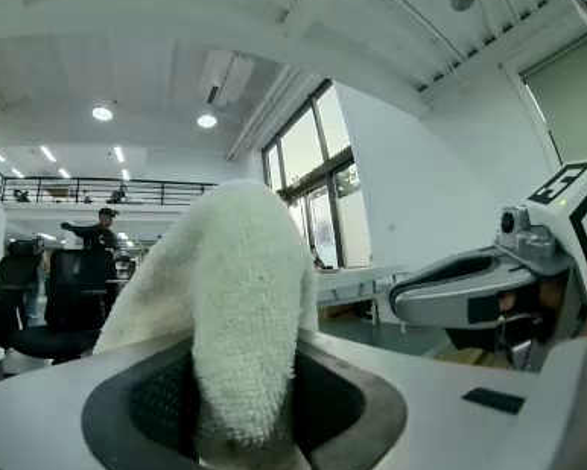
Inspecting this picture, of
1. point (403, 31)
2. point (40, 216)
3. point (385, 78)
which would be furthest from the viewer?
point (40, 216)

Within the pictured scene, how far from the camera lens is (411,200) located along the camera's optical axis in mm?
3097

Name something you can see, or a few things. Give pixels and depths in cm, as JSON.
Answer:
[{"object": "cloth", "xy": [236, 318], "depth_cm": 7.9}]

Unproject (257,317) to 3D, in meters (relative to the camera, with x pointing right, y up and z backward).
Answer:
(-0.012, -0.030, -0.079)

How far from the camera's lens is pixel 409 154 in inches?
119.40

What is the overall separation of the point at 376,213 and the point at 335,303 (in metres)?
1.687

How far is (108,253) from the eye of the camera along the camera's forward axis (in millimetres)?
1448

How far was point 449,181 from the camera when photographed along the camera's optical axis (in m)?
2.599

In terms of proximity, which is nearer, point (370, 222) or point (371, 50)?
point (371, 50)

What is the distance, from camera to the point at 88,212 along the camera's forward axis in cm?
471.5

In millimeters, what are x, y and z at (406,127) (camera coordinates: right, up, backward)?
(1652, 1470, -3000)

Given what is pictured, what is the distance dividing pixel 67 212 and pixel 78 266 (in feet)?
17.716

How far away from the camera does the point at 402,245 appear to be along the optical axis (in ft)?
10.700

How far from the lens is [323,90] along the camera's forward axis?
5.006 metres

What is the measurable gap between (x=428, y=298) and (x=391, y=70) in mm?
3083

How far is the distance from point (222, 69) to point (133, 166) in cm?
401.1

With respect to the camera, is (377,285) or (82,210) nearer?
(377,285)

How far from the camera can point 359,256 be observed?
448.1 centimetres
